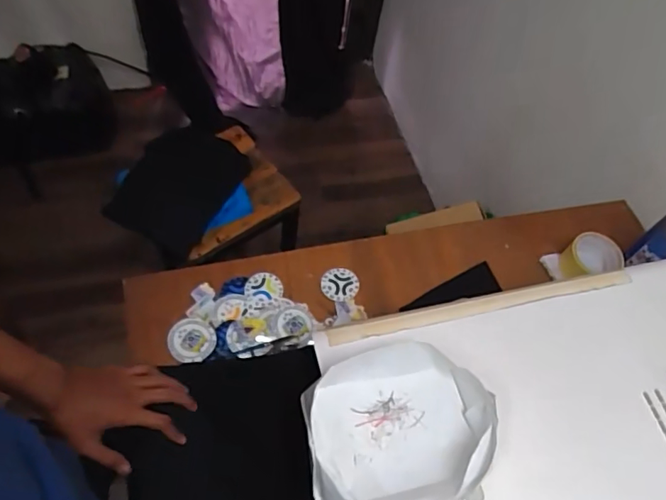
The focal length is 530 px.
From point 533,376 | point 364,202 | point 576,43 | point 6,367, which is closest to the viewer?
point 6,367

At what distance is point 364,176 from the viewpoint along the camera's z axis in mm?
1969

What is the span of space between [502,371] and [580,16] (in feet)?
4.139

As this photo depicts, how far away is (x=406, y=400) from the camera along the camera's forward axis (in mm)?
568

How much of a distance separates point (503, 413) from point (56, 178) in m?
1.702

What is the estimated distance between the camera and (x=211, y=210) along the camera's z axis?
1.289m

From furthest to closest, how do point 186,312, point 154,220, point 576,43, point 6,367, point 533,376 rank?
point 576,43
point 154,220
point 186,312
point 533,376
point 6,367

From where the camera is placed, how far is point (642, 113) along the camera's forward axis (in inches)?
62.37

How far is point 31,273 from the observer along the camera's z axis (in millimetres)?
1755

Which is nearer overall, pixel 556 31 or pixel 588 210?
pixel 588 210

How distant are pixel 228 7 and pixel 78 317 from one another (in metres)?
1.166

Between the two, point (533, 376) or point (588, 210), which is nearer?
point (533, 376)

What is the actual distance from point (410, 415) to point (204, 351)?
319 millimetres

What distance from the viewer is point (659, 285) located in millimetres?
676

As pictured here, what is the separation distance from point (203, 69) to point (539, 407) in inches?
67.87

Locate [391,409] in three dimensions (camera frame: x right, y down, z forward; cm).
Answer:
(6.3, 17.5, 56.1)

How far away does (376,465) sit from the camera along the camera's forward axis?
0.529m

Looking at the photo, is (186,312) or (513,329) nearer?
(513,329)

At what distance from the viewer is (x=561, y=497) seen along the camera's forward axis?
52.9 centimetres

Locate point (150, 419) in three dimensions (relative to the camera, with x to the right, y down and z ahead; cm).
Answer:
(-22.8, 21.2, 64.3)

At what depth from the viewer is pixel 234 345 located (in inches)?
29.62

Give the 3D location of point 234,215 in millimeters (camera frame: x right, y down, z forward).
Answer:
(-221, -72, 1186)

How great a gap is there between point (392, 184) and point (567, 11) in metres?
0.760
